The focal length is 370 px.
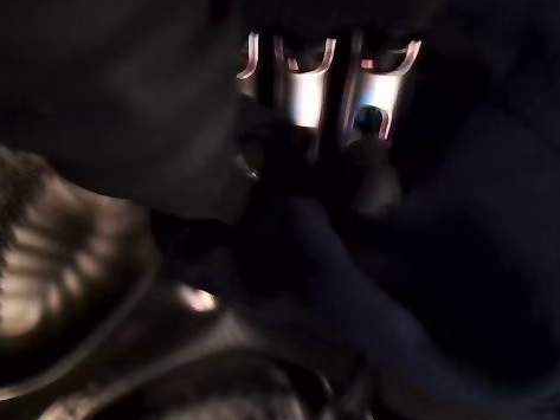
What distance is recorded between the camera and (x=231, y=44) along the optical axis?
0.221 ft

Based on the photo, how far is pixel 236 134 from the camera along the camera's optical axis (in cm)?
8.5

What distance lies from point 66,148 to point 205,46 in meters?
0.031

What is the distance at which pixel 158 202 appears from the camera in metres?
0.086

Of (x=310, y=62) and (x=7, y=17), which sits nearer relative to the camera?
(x=7, y=17)

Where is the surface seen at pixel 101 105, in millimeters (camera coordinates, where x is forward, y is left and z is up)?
(60, 29, 17)

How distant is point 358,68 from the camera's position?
0.288ft

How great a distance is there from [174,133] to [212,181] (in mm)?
19

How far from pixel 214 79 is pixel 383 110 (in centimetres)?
4.3

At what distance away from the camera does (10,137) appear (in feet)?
0.207

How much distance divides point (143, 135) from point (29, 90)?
18 millimetres

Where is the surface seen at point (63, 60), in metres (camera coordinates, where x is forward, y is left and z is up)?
(0.051, 0.030, 0.020)

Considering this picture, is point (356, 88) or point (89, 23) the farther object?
point (356, 88)

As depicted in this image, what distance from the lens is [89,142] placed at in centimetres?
6.7

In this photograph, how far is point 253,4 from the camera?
2.60 inches

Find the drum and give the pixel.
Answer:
[40,262]

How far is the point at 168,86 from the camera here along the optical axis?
0.062 meters
